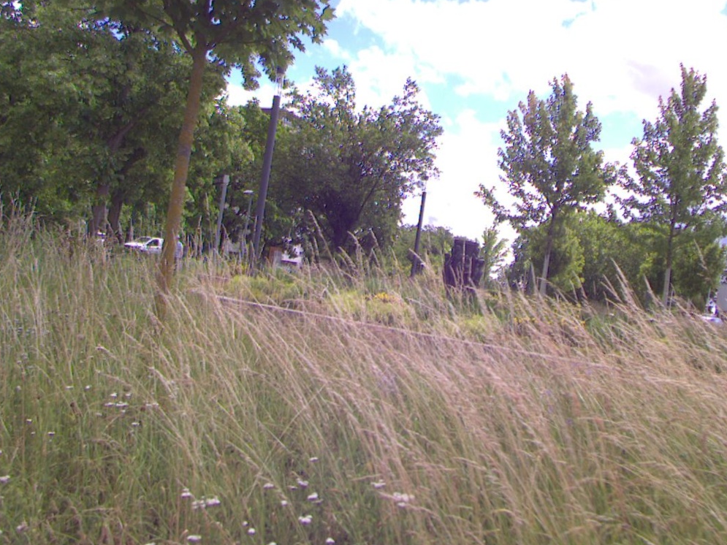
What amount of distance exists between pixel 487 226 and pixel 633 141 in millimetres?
33358

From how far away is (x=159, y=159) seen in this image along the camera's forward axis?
21.9 m

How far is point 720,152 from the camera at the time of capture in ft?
53.0

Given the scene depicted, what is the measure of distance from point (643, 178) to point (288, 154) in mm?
18964

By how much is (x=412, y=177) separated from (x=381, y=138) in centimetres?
284

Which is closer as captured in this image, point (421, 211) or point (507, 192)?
point (507, 192)

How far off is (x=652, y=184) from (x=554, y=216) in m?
2.75

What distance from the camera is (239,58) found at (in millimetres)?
6865

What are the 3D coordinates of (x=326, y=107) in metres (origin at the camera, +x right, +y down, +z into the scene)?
(-1.76, -7.95, 36.23)

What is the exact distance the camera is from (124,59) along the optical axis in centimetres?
2098

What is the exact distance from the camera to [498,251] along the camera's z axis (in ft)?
174

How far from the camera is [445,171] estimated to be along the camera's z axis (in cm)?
3856

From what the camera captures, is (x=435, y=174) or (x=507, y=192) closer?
(x=507, y=192)

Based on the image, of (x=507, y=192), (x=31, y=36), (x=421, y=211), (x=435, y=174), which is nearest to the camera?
(x=507, y=192)

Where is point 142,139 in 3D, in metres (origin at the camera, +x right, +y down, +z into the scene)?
(-6.54, -3.83, 22.14)

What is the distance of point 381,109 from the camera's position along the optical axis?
1463 inches

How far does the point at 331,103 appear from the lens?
3617 cm

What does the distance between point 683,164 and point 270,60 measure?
13.3 metres

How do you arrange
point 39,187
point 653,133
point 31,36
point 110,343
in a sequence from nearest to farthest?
point 110,343
point 653,133
point 31,36
point 39,187

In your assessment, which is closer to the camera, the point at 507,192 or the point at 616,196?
the point at 616,196

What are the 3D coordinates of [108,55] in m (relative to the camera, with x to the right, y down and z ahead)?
(-6.99, -5.78, 20.58)

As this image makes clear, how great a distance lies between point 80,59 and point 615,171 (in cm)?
1461

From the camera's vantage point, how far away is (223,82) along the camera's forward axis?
21745mm
